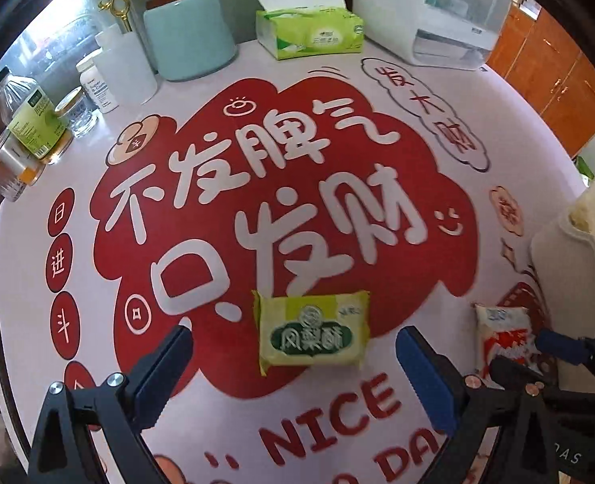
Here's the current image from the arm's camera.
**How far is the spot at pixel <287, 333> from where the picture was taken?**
It's 5.0 inches away.

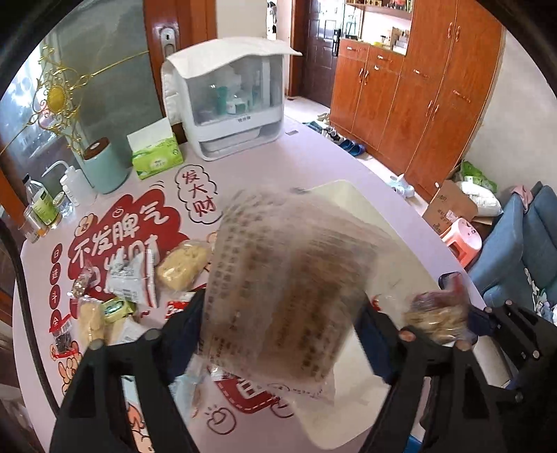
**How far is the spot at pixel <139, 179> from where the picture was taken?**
It's 18.7 inches away.

